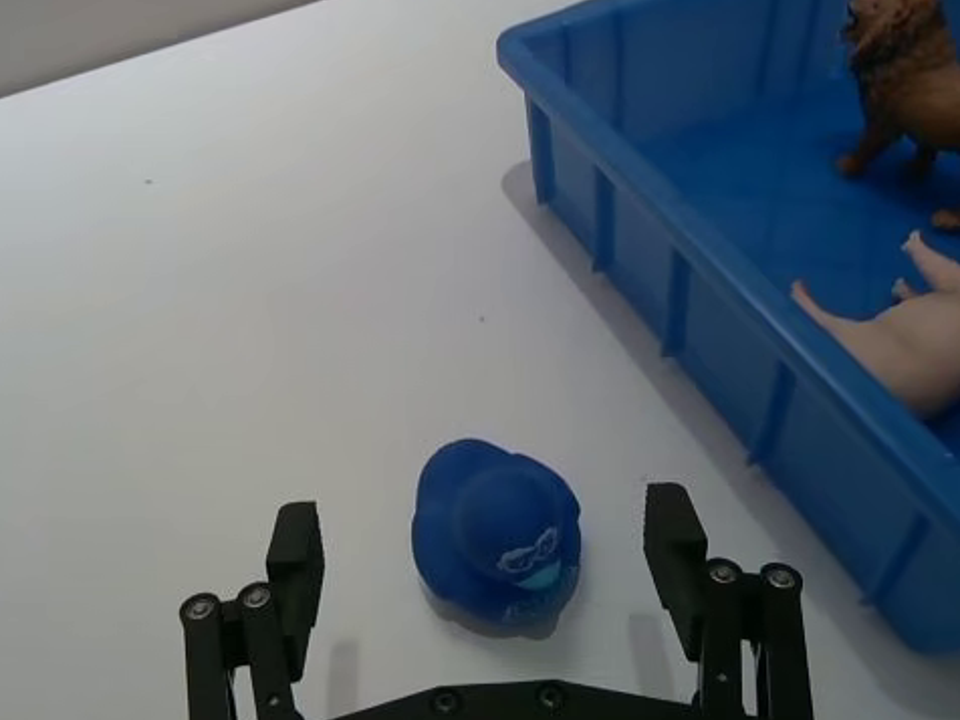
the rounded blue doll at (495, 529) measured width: 1.8 in.
